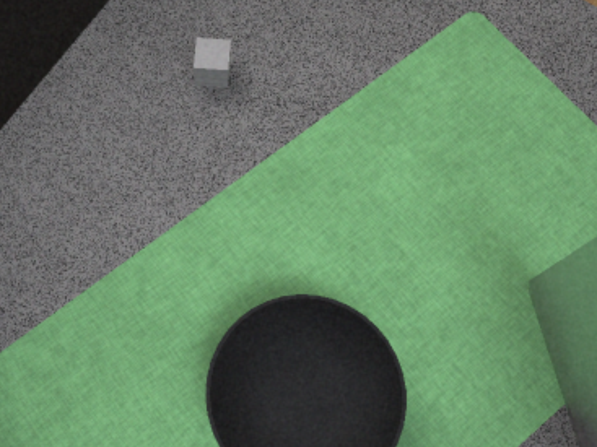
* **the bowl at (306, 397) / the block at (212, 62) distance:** 0.283 metres.
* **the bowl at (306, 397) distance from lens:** 0.484 metres.
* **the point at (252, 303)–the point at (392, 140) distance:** 0.187 metres.
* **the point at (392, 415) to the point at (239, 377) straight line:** 0.113 metres.
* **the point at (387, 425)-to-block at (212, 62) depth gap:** 0.078 metres.
